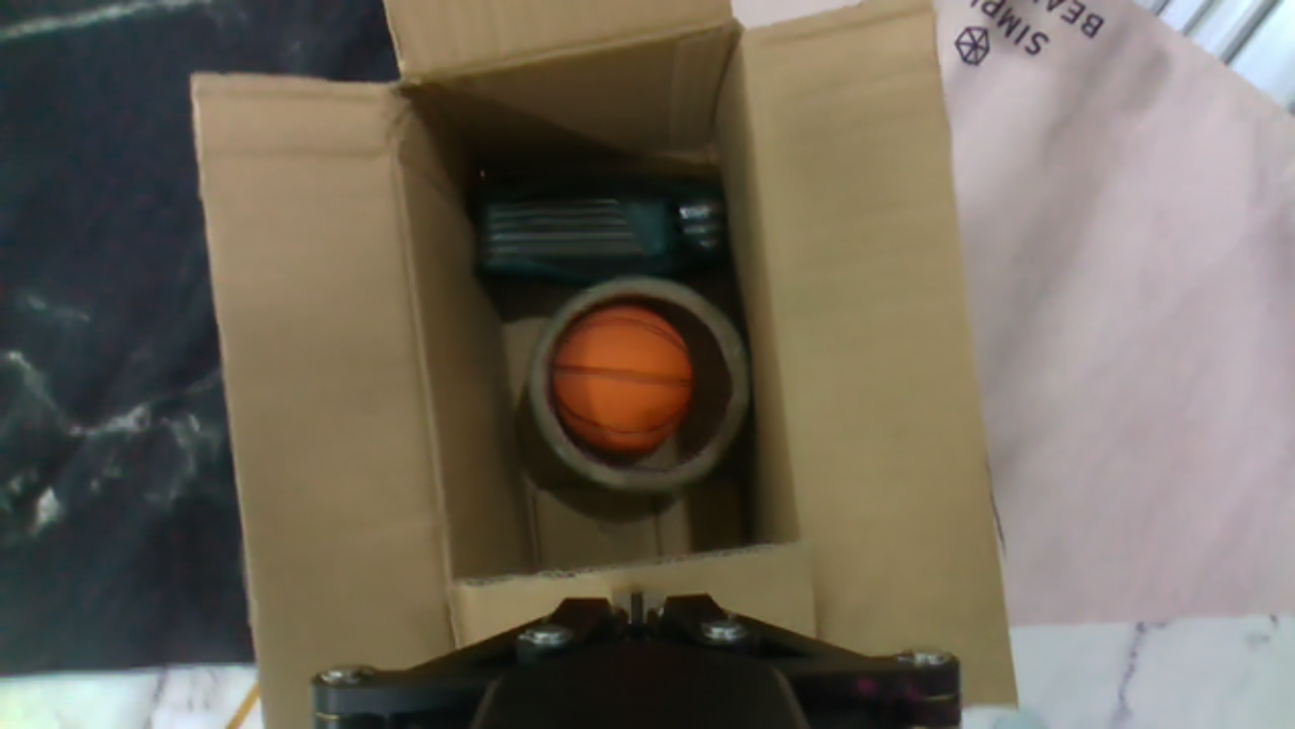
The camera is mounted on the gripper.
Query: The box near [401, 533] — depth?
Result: about 0.270 m
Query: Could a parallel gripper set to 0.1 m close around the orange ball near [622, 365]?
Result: yes
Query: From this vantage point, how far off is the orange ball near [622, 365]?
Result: about 0.360 m
